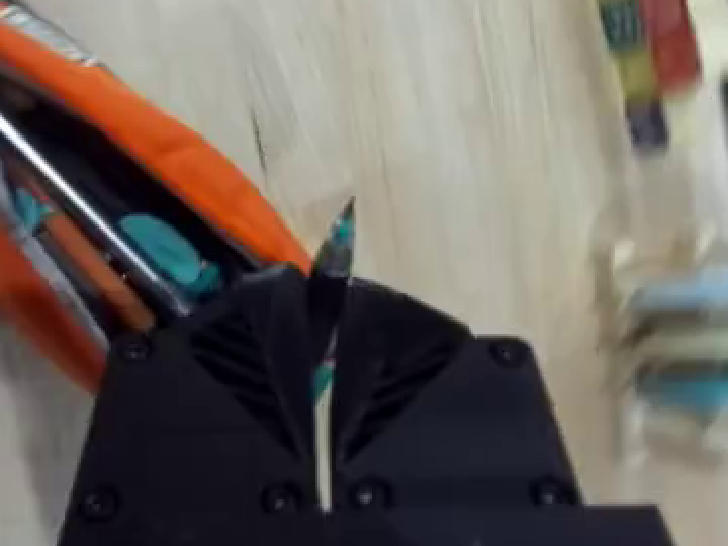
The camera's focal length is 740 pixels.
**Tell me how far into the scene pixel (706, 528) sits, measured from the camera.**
Close to 50.5 cm.

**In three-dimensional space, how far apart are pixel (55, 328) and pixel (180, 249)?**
Roughly 7.6 cm.

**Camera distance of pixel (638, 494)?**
It's about 47.8 cm away.

